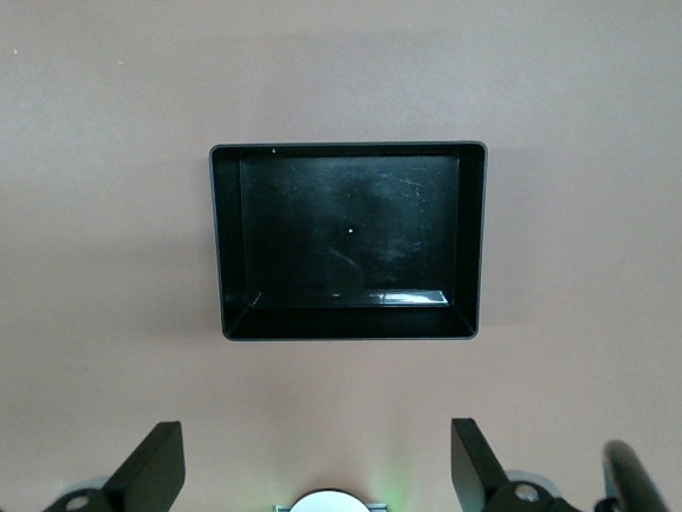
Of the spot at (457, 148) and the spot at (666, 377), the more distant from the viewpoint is the spot at (666, 377).
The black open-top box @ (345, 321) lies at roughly 62 cm from the camera.
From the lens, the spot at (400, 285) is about 66 cm away.
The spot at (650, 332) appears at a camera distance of 66 cm.
